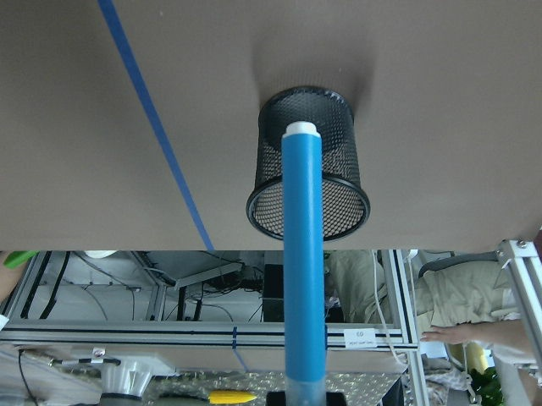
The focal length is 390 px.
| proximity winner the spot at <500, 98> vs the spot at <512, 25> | the spot at <512, 25> |
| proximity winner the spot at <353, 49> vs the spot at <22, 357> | the spot at <353, 49> |
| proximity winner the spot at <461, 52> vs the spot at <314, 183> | the spot at <314, 183> |
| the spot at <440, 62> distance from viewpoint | 0.29 m |
